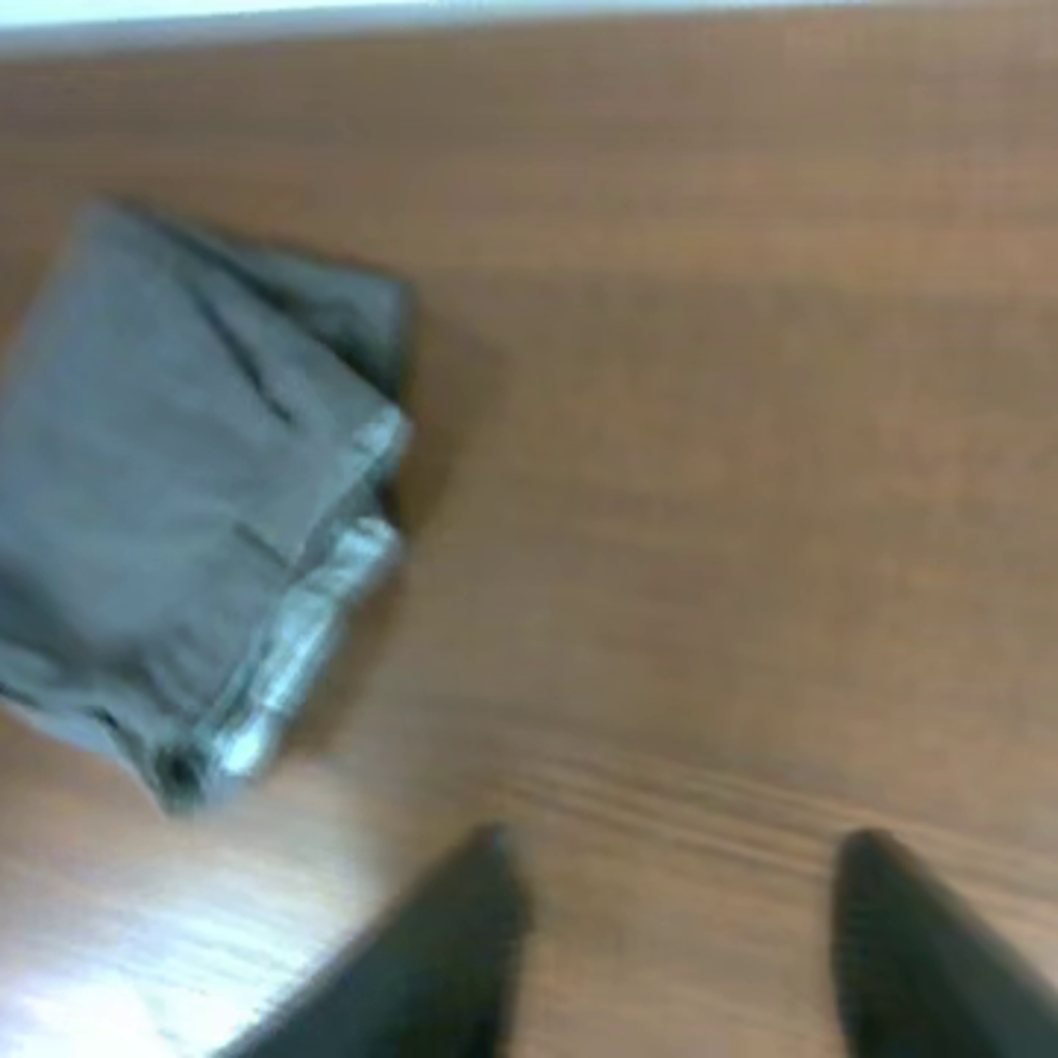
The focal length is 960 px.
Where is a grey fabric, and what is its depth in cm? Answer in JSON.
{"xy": [157, 542], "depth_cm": 50.2}
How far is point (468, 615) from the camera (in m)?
0.490
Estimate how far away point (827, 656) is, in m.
0.433
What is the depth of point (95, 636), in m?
0.508
